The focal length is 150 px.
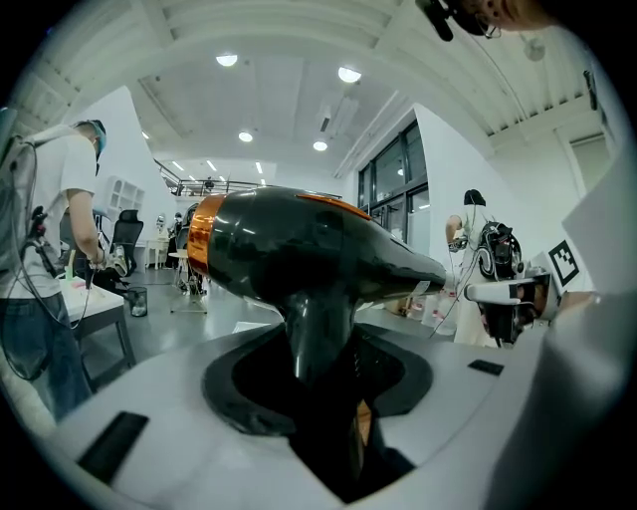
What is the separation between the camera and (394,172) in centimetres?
384.6

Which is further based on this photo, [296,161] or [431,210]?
[296,161]

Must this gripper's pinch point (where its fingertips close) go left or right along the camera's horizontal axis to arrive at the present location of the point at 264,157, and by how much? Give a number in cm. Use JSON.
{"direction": "left", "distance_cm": 242.4}

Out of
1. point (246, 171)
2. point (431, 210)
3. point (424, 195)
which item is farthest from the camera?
point (246, 171)

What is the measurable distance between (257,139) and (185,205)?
422.5cm

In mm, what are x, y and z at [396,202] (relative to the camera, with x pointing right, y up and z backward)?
(2176, 1415, -3644)

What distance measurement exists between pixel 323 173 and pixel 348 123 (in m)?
2.80

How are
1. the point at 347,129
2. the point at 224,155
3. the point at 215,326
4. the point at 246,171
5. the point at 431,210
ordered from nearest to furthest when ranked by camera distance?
the point at 215,326
the point at 431,210
the point at 347,129
the point at 224,155
the point at 246,171

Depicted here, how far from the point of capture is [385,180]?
428.6 centimetres

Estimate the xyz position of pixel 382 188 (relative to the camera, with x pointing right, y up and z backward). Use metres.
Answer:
(2.174, 2.163, -4.419)

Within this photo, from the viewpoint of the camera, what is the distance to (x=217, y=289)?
241.6cm

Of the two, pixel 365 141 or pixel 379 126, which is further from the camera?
pixel 365 141

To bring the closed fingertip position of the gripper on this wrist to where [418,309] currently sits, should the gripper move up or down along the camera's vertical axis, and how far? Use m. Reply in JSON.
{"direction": "down", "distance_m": 0.706}

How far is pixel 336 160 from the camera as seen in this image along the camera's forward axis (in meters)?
6.29

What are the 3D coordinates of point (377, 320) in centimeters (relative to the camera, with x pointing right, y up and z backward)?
(82.0, -86.5, -181.9)

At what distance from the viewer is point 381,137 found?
3638 millimetres

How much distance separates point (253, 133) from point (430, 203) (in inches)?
266.23

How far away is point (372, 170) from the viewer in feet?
15.75

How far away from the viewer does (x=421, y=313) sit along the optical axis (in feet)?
5.78

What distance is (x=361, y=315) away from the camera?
1.98 metres

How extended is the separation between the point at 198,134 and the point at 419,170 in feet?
26.22

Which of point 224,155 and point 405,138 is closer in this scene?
point 405,138

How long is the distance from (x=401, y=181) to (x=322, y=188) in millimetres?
3855

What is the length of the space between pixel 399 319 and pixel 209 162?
9681 mm

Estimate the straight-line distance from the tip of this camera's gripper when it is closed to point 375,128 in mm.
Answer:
5479

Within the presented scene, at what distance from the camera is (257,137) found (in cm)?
521.9

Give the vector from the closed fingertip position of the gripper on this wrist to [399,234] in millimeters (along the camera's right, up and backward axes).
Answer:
(2126, 578, -3409)
